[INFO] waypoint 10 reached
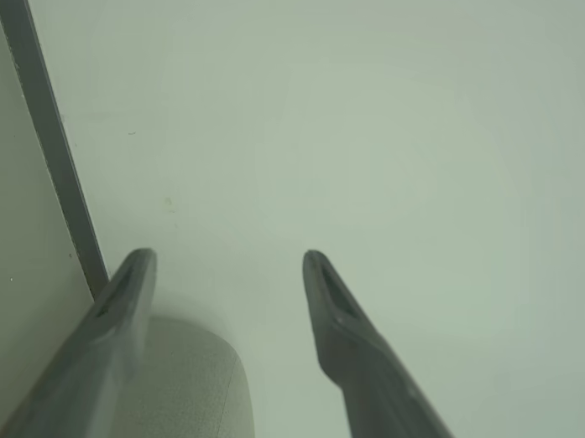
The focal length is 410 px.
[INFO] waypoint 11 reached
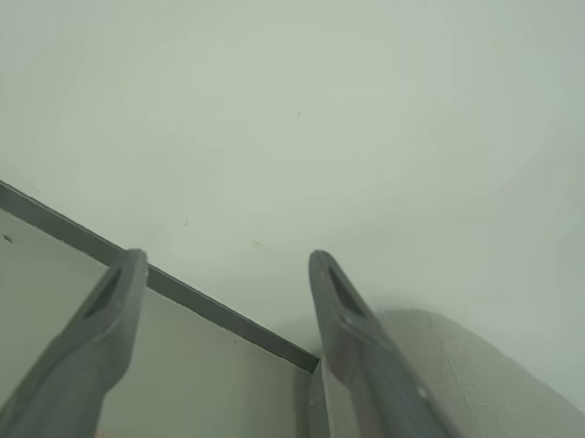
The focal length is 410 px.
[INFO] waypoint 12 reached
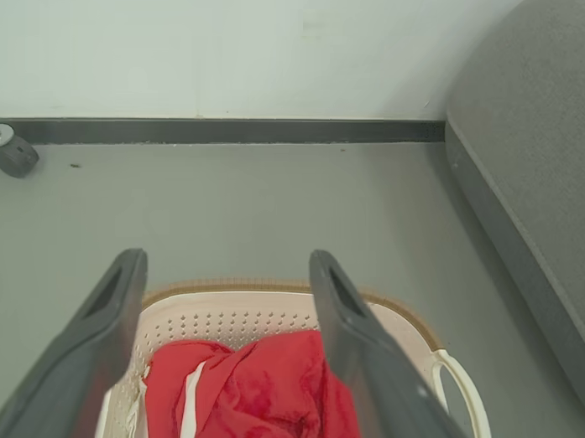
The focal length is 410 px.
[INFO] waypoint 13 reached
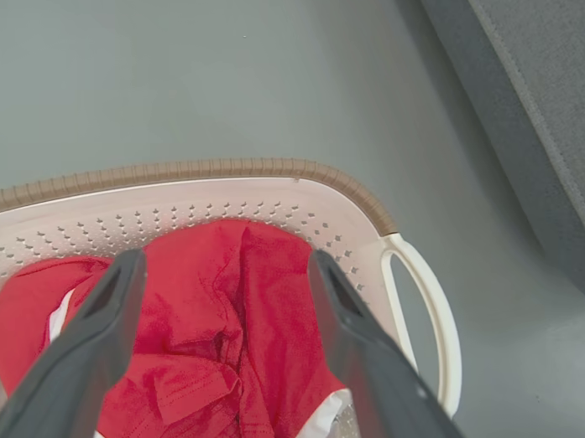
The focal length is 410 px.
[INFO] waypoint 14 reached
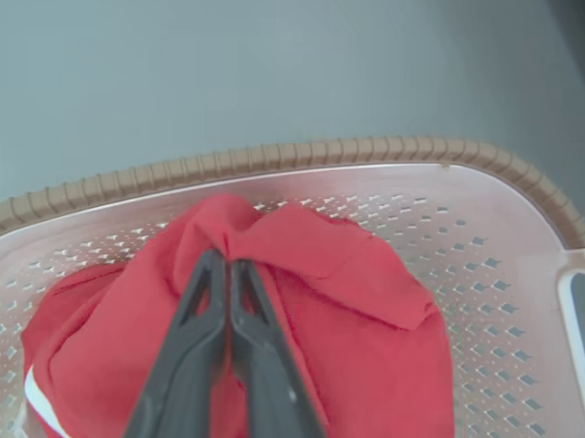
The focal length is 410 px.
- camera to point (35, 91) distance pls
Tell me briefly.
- That's 29.1 cm.
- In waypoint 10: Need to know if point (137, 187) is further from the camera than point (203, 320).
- No.
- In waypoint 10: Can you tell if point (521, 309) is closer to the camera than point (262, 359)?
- Yes.
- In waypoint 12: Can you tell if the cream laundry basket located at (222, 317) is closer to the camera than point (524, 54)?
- Yes.
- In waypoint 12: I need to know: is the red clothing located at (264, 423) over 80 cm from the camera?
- No.
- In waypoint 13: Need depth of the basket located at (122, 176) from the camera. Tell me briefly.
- Roughly 22.4 cm.
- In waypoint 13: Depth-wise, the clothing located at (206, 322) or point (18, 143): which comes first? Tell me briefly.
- The closer one is the clothing located at (206, 322).
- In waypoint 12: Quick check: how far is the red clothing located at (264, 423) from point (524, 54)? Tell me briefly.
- Roughly 54.5 cm.
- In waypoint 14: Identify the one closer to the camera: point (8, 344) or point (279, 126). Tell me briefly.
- Going with point (8, 344).
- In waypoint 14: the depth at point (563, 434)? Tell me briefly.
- 19.9 cm.
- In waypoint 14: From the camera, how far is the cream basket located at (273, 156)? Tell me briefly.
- 17.1 cm, roughly.
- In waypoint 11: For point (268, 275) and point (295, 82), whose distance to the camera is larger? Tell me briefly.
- Point (268, 275) is more distant.
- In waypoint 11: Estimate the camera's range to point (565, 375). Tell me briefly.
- Its depth is about 91.0 cm.
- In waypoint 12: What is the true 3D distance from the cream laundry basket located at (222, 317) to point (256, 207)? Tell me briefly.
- My estimate is 26.6 cm.
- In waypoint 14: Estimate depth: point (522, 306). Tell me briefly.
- Looks like 21.7 cm.
